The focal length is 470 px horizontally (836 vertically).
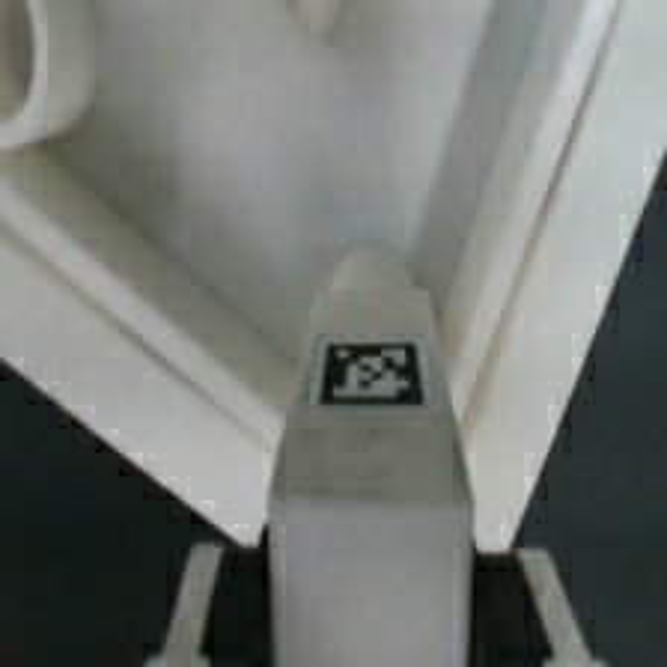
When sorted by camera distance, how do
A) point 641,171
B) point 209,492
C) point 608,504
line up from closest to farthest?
point 641,171, point 209,492, point 608,504

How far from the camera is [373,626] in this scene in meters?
0.069

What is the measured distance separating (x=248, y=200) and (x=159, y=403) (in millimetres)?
44

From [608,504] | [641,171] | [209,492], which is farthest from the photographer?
[608,504]

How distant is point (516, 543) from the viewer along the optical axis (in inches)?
6.73

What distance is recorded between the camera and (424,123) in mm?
144

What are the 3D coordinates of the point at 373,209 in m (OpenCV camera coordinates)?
(0.011, -0.021, 0.149)

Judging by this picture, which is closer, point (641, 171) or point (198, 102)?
point (641, 171)

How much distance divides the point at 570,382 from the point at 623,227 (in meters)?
0.026

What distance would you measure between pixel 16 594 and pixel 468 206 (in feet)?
0.626

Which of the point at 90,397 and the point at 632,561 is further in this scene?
the point at 632,561

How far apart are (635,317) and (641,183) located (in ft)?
0.151

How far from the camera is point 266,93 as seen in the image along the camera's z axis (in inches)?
5.71

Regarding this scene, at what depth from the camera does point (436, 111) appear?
0.144 metres

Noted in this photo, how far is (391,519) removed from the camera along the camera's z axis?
67mm

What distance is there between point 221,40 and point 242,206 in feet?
0.094

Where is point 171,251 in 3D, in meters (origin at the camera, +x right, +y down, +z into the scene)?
(-0.054, -0.014, 0.153)

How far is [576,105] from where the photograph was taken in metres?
0.116

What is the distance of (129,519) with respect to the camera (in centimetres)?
17.8

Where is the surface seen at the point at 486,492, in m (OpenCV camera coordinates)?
(0.042, 0.026, 0.134)

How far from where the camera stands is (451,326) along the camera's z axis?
5.67 inches

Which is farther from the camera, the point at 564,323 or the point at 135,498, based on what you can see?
the point at 135,498

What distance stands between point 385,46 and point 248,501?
0.284 feet
